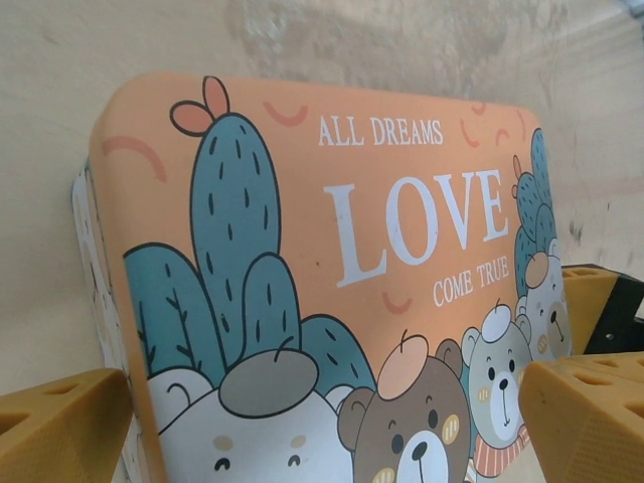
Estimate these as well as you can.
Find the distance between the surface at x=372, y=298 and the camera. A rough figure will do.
about 0.10 m
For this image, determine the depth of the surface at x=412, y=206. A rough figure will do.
about 0.11 m
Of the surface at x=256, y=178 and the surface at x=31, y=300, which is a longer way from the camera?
the surface at x=31, y=300
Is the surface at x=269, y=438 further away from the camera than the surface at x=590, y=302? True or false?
false
